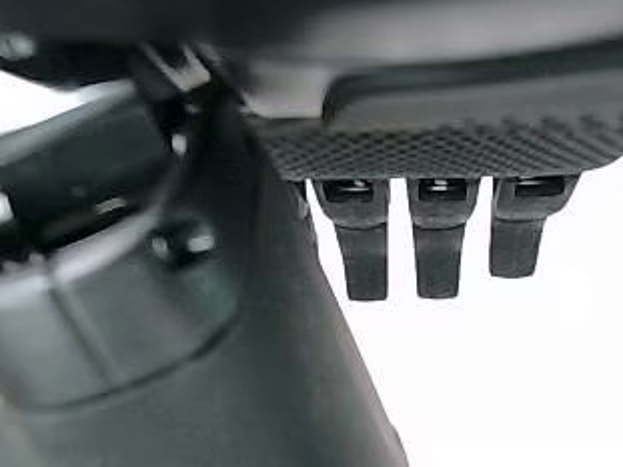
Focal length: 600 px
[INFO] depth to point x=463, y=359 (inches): 24.1
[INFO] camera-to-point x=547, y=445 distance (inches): 21.2
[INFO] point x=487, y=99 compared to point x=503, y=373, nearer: point x=487, y=99
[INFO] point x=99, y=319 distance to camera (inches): 2.1
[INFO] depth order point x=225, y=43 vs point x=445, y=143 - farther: point x=445, y=143
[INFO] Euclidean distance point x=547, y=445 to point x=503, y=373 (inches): 3.3
